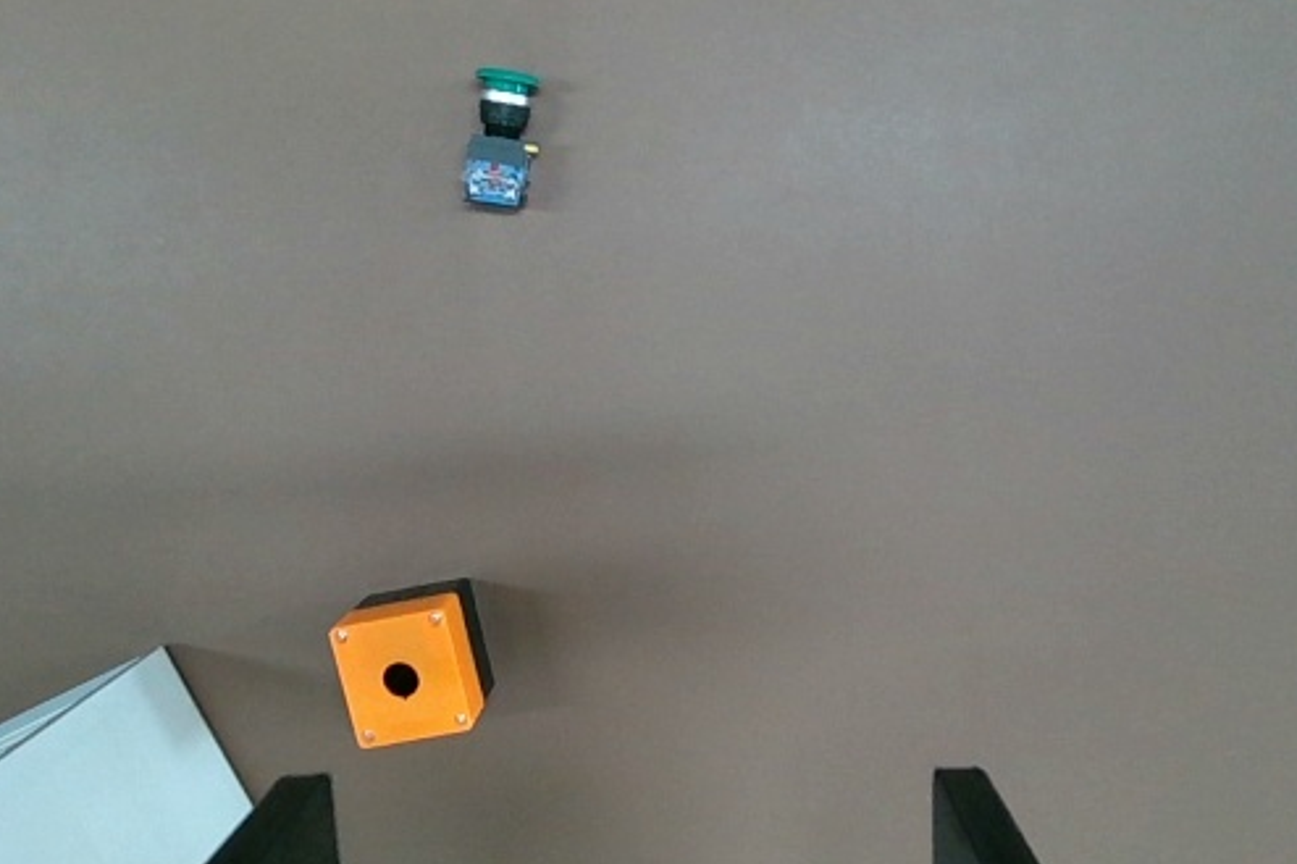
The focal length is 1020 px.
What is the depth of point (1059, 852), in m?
0.679
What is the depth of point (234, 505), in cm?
65.7
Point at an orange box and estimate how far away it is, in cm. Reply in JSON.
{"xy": [413, 663], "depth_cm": 60.3}
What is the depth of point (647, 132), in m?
0.615
